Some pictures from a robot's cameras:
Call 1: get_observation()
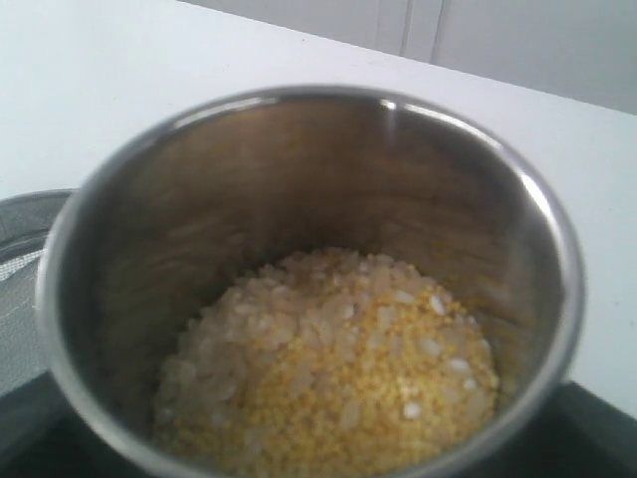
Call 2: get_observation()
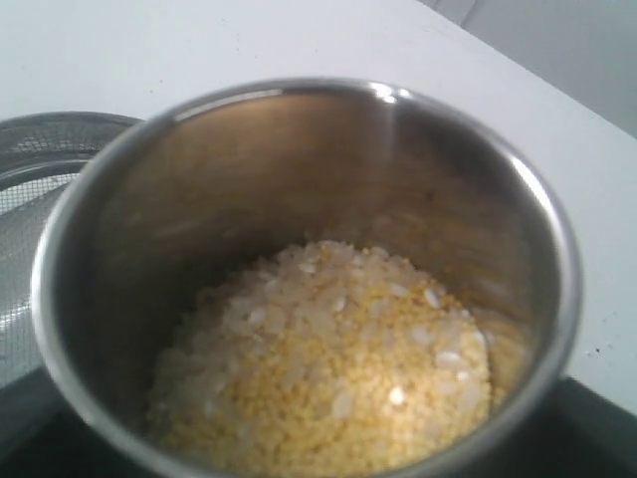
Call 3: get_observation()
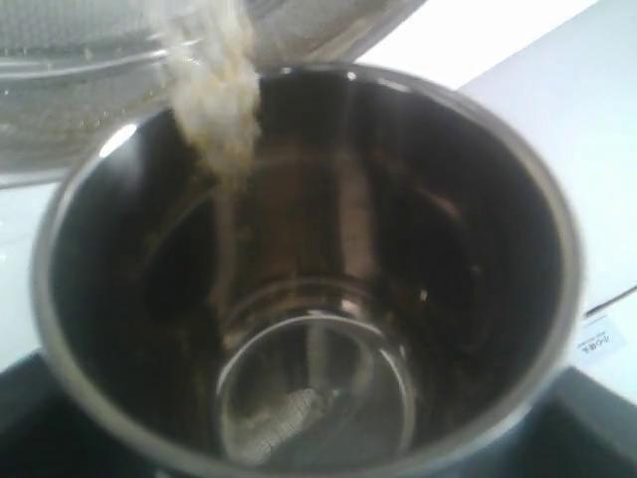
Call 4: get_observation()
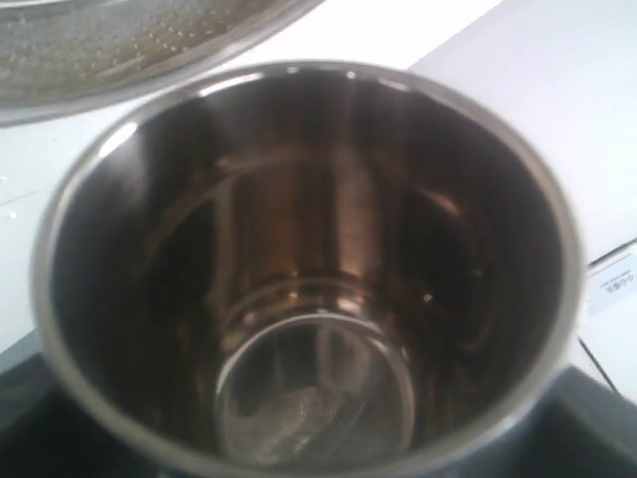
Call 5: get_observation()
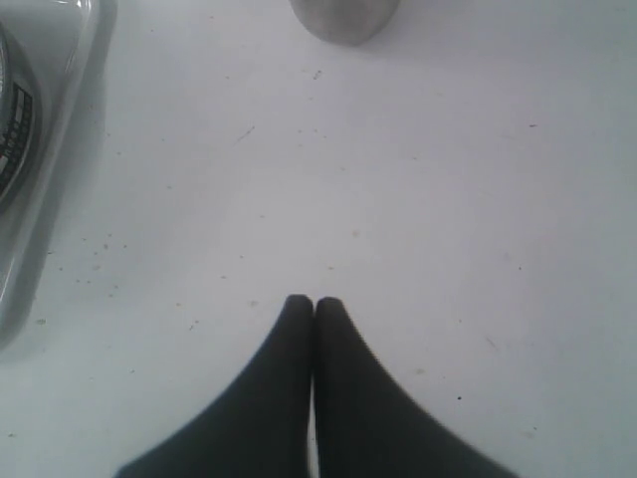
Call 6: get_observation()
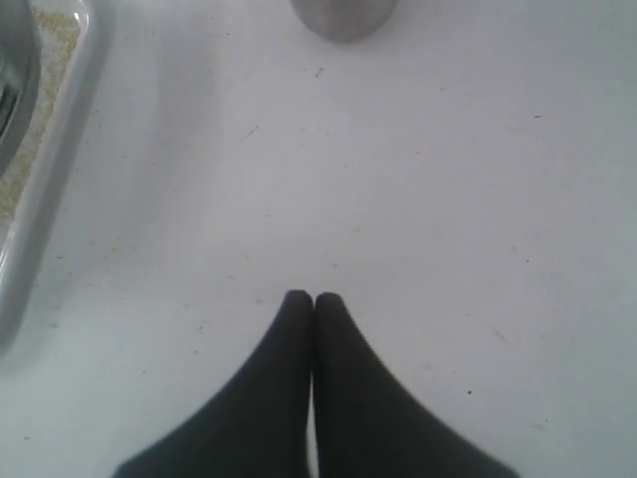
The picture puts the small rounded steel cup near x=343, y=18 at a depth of 0.316 m.
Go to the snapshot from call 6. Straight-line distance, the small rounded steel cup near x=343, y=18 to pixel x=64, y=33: 0.197 m.
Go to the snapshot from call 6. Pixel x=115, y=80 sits 0.336 m from the camera.
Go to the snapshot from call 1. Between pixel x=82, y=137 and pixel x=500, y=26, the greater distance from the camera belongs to pixel x=500, y=26.
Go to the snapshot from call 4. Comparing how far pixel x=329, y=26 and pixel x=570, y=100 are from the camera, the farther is pixel x=570, y=100.
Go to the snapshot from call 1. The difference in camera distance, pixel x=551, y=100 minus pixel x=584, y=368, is 0.213 m.
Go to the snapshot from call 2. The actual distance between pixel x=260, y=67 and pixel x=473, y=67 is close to 0.233 m.
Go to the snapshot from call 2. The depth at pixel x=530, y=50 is 0.923 m.
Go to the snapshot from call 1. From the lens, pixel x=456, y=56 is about 0.596 m away.
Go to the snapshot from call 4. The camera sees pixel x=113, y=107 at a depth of 0.267 m.
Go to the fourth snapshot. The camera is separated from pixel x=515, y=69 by 0.874 m.
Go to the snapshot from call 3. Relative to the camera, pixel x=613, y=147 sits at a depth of 0.865 m.
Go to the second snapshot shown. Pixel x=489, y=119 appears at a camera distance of 0.477 m.
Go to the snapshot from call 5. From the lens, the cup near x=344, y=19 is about 0.316 m away.
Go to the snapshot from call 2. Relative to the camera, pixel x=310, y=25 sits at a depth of 0.486 m.
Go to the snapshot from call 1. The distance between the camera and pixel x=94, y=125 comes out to 0.486 m.
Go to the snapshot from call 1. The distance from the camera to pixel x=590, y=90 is 0.556 m.
